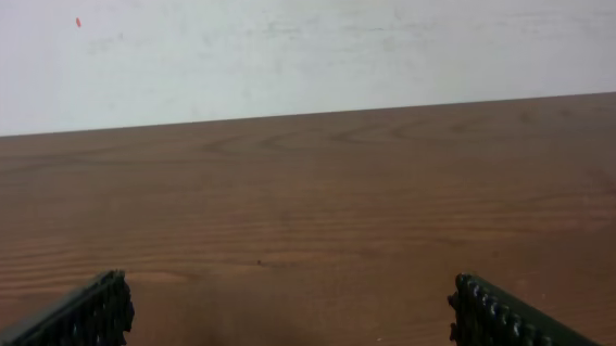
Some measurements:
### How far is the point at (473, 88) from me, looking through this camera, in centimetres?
66.5 centimetres.

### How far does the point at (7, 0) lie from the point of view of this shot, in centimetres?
45.9 centimetres.

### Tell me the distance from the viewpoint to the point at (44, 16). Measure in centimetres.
47.5 centimetres.

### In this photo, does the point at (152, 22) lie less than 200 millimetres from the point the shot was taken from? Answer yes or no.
No.

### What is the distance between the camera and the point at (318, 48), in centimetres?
56.8 centimetres.

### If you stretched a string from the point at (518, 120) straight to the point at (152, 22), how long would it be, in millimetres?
611 millimetres.

